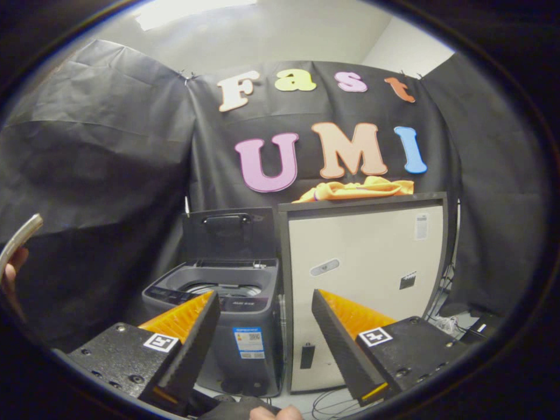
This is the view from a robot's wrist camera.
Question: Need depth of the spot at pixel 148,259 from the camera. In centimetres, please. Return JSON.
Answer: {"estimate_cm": 57.2}

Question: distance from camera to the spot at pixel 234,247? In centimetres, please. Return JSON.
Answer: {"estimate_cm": 64.4}

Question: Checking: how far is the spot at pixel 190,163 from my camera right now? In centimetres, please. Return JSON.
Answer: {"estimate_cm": 80.4}

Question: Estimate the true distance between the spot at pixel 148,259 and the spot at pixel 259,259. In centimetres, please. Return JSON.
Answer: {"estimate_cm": 42.7}

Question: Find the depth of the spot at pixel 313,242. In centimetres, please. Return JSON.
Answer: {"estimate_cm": 31.8}

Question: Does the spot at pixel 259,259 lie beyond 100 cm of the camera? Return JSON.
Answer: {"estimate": false}

